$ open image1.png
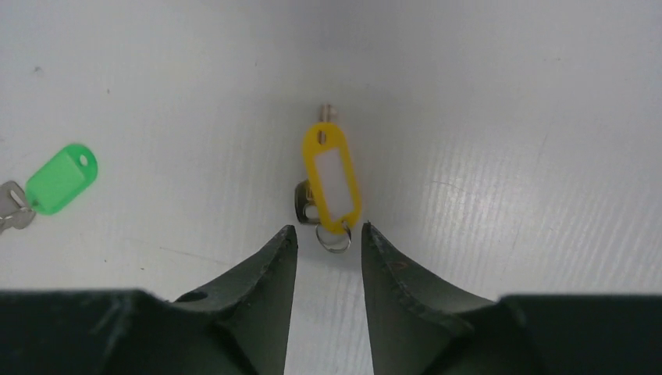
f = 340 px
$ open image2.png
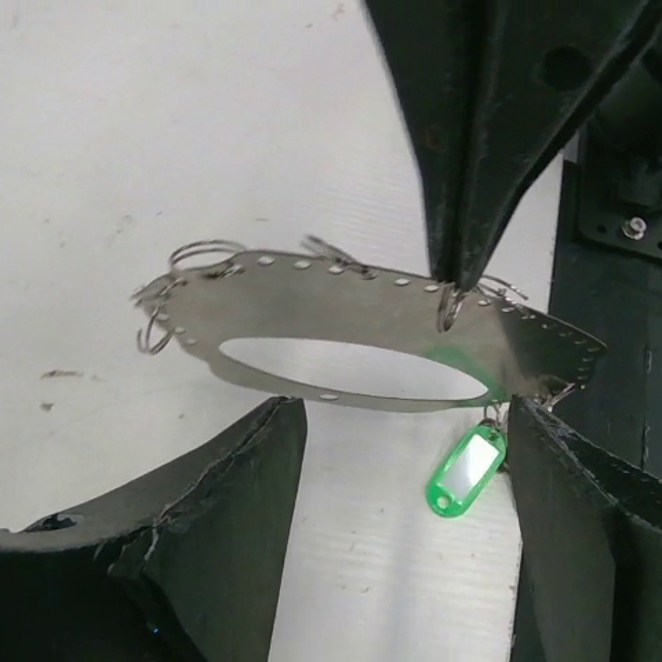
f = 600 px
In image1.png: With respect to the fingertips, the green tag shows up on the left side of the frame.
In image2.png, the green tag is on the right.
